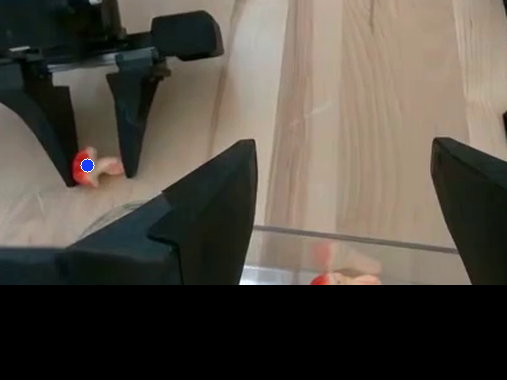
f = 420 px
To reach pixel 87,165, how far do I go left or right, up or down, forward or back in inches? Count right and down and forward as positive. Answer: [-6.1, 3.4, 5.7]
